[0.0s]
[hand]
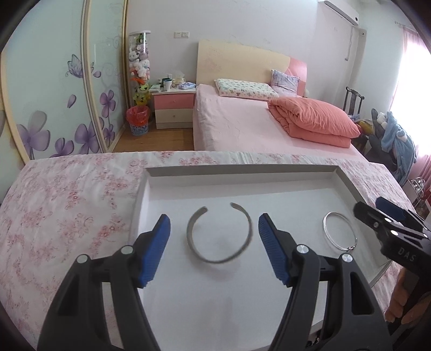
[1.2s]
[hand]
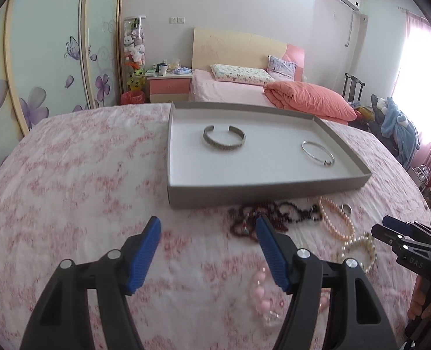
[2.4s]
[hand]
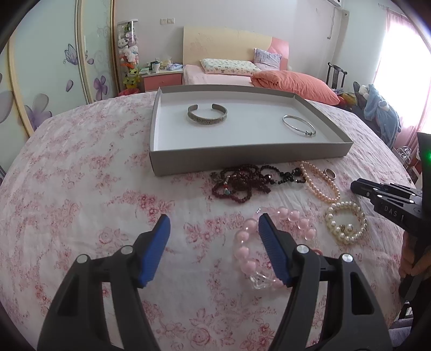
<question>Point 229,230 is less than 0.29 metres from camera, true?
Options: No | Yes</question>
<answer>Yes</answer>
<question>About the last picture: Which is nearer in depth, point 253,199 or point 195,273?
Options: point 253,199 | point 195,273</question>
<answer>point 195,273</answer>
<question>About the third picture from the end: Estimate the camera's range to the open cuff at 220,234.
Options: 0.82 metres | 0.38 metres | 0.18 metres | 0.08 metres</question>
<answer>0.18 metres</answer>
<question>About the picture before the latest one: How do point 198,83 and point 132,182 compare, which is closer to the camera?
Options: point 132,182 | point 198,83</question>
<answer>point 132,182</answer>
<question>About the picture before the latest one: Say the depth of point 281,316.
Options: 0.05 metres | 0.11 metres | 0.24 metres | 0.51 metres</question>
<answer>0.11 metres</answer>
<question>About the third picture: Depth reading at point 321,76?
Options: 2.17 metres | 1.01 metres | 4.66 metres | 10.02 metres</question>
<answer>2.17 metres</answer>
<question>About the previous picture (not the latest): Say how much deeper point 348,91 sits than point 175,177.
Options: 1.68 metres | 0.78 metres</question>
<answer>1.68 metres</answer>
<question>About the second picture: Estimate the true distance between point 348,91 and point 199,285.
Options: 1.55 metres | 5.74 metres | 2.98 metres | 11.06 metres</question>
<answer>2.98 metres</answer>
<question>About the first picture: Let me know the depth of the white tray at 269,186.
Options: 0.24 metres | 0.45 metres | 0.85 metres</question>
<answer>0.24 metres</answer>
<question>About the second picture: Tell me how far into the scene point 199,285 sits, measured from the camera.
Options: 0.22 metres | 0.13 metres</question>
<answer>0.13 metres</answer>
